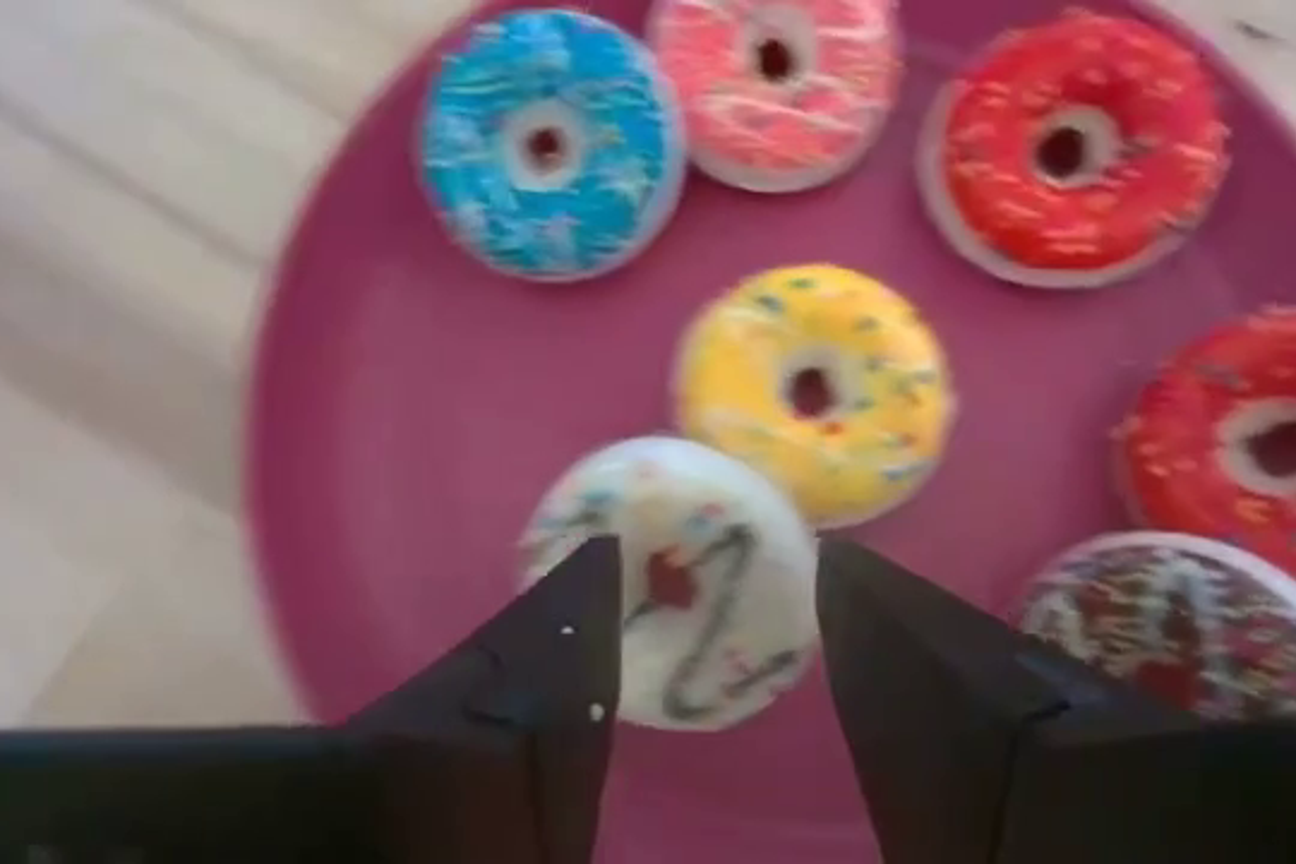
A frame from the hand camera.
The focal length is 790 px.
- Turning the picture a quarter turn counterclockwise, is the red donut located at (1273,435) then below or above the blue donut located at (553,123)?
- above
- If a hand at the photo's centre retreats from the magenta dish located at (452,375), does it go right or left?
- right
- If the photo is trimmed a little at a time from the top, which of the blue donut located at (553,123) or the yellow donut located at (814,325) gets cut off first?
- the blue donut
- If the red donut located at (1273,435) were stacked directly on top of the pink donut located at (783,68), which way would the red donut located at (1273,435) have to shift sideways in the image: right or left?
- left
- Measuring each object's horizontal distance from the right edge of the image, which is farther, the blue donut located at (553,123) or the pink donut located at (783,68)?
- the blue donut
